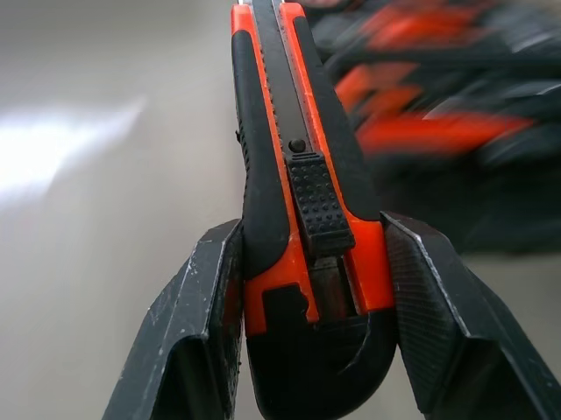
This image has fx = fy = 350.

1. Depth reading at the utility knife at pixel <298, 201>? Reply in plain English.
Looks like 9.5 cm.
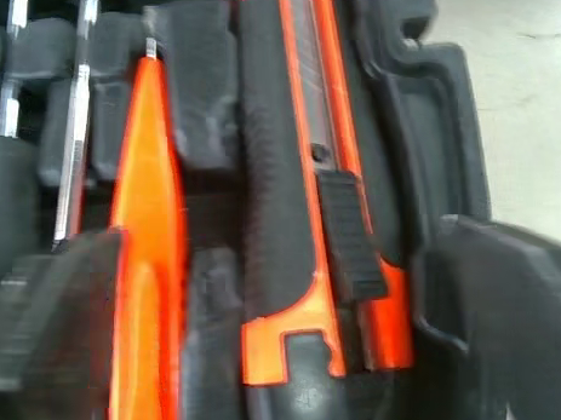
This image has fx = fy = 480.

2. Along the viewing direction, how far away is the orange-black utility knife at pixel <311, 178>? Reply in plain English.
Around 11.2 cm.
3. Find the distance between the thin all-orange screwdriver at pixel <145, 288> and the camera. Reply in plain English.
It's 10.7 cm away.
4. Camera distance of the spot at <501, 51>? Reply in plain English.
I'd say 14.8 cm.
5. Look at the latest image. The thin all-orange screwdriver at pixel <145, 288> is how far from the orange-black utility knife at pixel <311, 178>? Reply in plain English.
Approximately 4.6 cm.
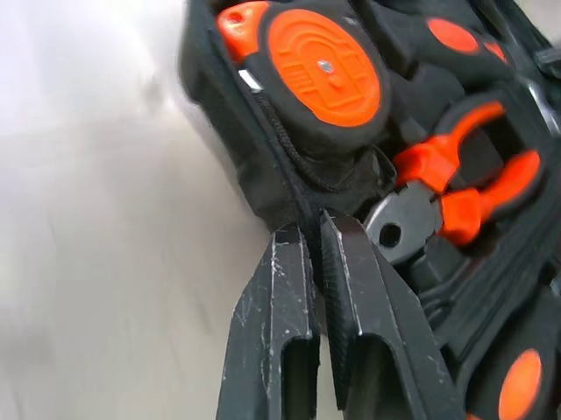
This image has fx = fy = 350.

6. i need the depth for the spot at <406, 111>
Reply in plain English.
I'd estimate 11.6 cm.
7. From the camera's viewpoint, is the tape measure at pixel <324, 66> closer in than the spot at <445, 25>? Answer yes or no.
Yes.
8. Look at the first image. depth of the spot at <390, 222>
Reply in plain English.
Roughly 8.9 cm from the viewpoint.
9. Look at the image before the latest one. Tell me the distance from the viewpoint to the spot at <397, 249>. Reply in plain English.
It's 11.5 cm away.
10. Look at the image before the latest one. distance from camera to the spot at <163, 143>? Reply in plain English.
The depth is 12.2 cm.
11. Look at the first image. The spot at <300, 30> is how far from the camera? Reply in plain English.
14.1 cm or so.
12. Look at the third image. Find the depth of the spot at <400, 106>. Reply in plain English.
11.6 cm.
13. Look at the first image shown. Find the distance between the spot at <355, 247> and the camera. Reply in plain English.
9.0 cm or so.
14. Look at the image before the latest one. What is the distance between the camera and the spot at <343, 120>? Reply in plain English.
I'd say 12.3 cm.
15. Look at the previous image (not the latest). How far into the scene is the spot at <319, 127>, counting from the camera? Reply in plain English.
The camera is 12.0 cm from the spot at <319, 127>.
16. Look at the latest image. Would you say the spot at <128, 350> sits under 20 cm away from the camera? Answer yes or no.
Yes.
